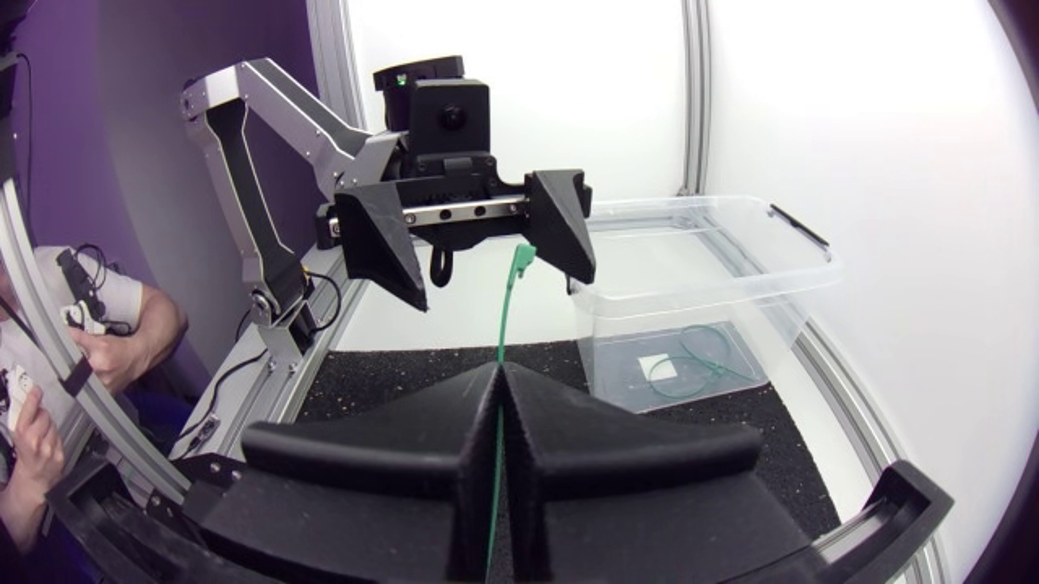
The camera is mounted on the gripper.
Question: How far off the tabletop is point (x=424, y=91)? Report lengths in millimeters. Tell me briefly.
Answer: Measured up from the tabletop, point (x=424, y=91) is at 323 mm.

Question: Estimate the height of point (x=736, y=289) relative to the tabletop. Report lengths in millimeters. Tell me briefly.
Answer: Measured up from the tabletop, point (x=736, y=289) is at 173 mm.

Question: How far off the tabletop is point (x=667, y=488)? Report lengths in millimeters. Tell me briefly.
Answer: Measured up from the tabletop, point (x=667, y=488) is at 277 mm.

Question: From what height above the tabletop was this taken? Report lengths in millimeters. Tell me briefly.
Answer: The lens's height over the tabletop is 320 mm.

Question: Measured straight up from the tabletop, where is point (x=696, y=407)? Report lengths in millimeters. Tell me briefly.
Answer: Point (x=696, y=407) is 0 mm above the tabletop.

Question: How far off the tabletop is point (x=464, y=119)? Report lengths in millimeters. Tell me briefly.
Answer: Measured up from the tabletop, point (x=464, y=119) is at 302 mm.

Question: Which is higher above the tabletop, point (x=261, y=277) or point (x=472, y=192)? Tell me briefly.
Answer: Of point (x=261, y=277) and point (x=472, y=192), point (x=472, y=192) is higher.

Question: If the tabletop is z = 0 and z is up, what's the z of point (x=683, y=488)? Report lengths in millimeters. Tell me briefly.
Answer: Relative to the tabletop, the height of point (x=683, y=488) is 277 mm.

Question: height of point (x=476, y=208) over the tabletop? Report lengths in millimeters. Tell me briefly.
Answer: Measured up from the tabletop, point (x=476, y=208) is at 253 mm.

